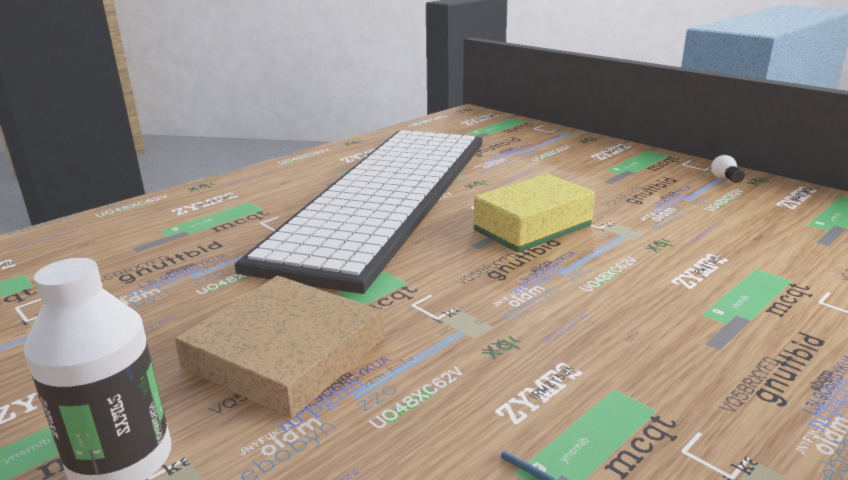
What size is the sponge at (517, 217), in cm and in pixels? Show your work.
Physical span ≈ 12.7 cm
Edges: (475, 230), (594, 194)
Span in pixels = √((594 - 475)² + (230 - 194)²) = 124 px
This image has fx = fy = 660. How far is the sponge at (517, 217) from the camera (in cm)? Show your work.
Depth = focal length · physical span / span in pixels = 660 · 12.7 / 124 = 67.6 cm
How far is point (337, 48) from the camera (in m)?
3.558
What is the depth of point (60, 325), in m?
0.344
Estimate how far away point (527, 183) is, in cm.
70.5
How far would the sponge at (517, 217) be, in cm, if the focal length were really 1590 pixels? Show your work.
Depth = focal length · physical span / span in pixels = 1590 · 12.7 / 124 = 162.8 cm
